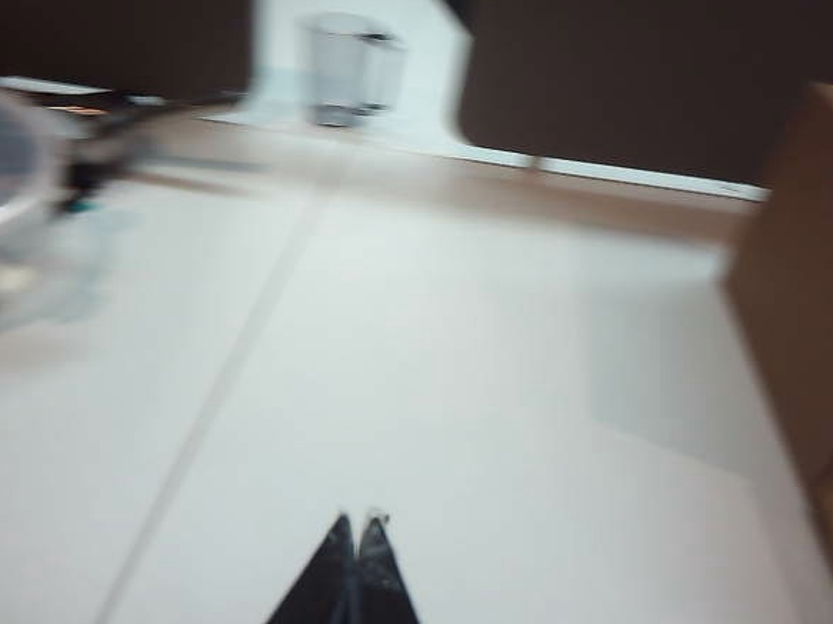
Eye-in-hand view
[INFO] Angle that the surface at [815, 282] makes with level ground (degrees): 88 deg
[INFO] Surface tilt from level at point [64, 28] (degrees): 87 deg
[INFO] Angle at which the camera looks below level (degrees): 39 deg
